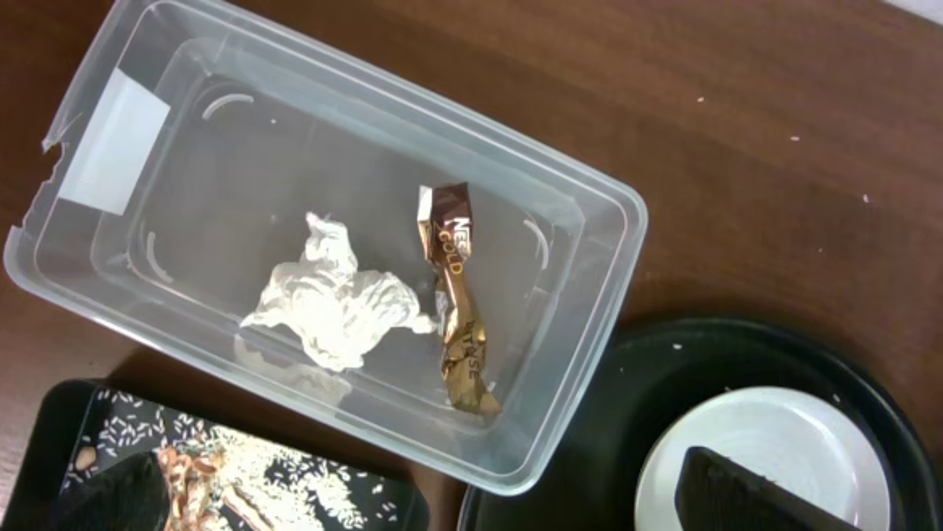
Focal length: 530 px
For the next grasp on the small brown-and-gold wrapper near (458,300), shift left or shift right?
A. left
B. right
B
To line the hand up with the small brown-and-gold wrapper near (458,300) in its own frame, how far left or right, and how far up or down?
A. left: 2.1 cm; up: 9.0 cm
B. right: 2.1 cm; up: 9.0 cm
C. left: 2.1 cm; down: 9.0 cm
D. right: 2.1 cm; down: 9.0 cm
D
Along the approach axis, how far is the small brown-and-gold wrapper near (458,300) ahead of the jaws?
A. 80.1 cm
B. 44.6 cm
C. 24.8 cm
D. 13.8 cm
C
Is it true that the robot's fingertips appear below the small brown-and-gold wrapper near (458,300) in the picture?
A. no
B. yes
B
